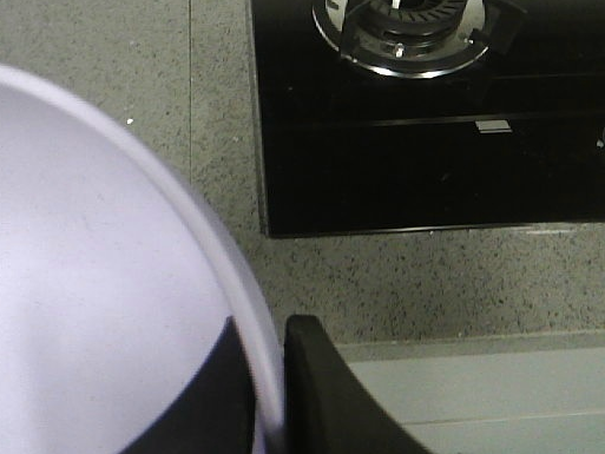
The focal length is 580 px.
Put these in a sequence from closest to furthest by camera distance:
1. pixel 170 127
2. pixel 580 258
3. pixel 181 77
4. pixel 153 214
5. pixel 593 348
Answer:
pixel 153 214 → pixel 593 348 → pixel 580 258 → pixel 170 127 → pixel 181 77

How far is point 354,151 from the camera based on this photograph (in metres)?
0.481

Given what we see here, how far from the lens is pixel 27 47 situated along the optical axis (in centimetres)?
52.2

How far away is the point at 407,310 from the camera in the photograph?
0.418m

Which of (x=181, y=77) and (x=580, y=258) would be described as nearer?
(x=580, y=258)

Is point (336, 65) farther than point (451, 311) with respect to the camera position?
Yes

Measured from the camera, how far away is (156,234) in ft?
0.477

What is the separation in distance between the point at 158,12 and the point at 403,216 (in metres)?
0.313

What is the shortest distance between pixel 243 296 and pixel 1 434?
100 mm

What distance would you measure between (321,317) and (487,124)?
231mm

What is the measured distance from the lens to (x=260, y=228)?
43.5cm

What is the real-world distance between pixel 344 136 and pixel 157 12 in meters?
0.231

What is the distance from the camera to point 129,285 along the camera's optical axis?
15.3 cm

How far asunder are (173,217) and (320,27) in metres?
0.449

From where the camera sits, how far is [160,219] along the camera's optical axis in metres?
0.143

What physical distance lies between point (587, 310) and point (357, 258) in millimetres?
165

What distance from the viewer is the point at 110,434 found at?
151 mm

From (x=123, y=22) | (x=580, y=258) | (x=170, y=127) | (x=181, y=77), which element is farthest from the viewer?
(x=123, y=22)

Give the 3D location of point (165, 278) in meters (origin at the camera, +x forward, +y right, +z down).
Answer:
(0.147, -0.035, 0.013)

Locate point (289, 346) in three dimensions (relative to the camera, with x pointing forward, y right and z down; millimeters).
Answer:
(102, -2, 21)

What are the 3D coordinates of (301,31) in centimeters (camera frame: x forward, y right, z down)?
(55.0, -0.1, -18.7)

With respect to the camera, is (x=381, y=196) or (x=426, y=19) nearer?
(x=381, y=196)

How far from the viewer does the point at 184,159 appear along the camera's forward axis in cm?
46.3
